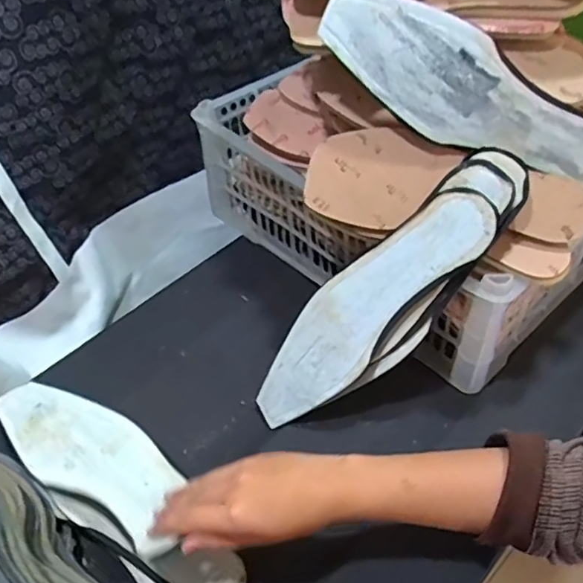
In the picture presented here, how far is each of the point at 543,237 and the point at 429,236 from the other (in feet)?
0.328

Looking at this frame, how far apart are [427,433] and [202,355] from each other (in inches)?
10.16

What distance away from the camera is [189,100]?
0.879m

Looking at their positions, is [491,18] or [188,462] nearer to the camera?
[491,18]

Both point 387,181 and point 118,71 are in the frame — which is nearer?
point 387,181

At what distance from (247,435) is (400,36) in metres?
0.386

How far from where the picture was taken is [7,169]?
71.1cm

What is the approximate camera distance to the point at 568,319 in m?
0.623

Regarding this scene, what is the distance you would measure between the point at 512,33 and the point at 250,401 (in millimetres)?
417

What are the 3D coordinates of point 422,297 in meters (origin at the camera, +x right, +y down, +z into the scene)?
(0.115, 0.005, 0.492)

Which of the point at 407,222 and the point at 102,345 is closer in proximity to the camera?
the point at 407,222

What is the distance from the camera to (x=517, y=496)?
0.377 metres

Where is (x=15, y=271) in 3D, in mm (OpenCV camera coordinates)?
(-330, -21, 718)

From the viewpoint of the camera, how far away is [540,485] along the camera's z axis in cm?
38.0

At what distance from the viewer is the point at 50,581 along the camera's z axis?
40.1cm

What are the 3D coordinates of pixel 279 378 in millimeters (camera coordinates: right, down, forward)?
(-12, 89, 573)

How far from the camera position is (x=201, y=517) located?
391 mm

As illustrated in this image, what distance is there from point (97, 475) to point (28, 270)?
33.7 cm

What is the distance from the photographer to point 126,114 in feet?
2.720

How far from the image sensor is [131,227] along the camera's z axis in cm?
92.4

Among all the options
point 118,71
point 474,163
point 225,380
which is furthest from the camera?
point 118,71

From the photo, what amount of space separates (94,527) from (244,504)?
0.181m

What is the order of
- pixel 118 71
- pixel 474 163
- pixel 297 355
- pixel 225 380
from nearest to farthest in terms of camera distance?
pixel 474 163 → pixel 297 355 → pixel 225 380 → pixel 118 71
